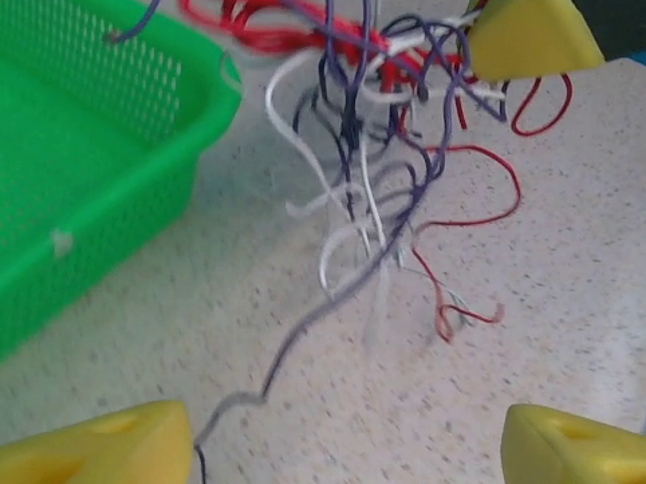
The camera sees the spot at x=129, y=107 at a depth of 36.2 cm.
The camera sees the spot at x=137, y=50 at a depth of 33.0 cm.
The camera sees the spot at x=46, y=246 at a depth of 21.0 cm.
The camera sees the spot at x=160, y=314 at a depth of 30.6 cm.
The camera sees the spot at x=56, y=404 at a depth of 26.9 cm.
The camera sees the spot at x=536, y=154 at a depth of 43.1 cm.
